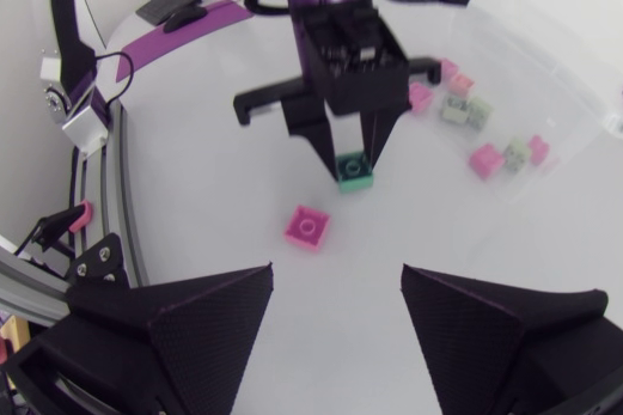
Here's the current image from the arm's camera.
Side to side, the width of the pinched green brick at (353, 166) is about 3 cm.
